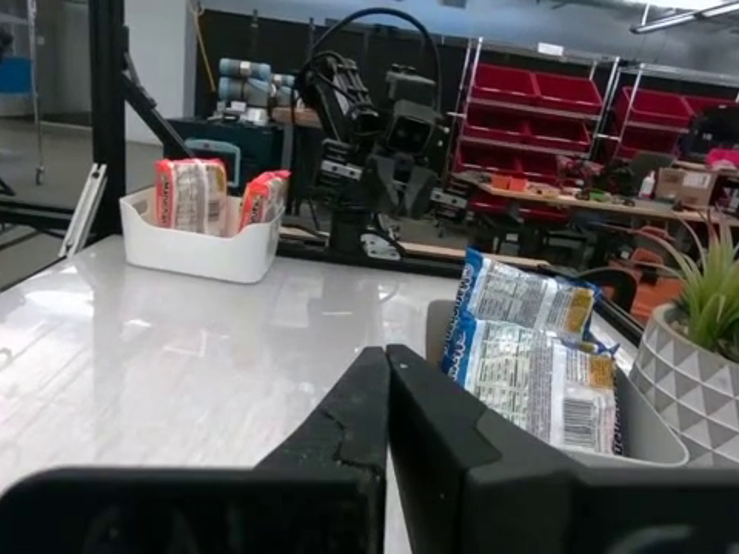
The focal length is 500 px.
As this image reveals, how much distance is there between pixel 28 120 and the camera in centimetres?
412.2

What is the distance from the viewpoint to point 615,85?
436.4 cm

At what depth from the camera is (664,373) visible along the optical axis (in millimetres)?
324

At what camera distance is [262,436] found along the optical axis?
0.356 meters

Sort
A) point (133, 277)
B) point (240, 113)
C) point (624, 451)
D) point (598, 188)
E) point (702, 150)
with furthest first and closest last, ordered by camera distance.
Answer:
point (702, 150) → point (598, 188) → point (240, 113) → point (133, 277) → point (624, 451)

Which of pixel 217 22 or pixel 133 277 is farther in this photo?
pixel 217 22

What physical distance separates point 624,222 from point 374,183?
2962 millimetres

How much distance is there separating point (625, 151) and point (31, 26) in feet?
16.496

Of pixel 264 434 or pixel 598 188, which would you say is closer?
pixel 264 434

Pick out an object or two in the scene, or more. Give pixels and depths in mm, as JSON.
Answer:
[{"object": "white bin", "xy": [200, 250], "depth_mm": 596}, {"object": "potted plant", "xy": [732, 362], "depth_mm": 301}, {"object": "glossy white tabletop", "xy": [148, 354], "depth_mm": 430}]

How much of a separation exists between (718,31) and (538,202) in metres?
2.841

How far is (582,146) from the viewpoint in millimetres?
4055

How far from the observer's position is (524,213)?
3.213m

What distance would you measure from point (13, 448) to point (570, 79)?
4412 millimetres

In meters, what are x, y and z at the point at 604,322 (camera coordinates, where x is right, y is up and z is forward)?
(0.310, -0.060, 0.682)

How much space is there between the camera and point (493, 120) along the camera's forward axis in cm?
407.5

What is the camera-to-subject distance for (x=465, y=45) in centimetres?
425.0

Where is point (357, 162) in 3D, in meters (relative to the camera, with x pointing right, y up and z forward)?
(-0.014, 0.131, 0.570)
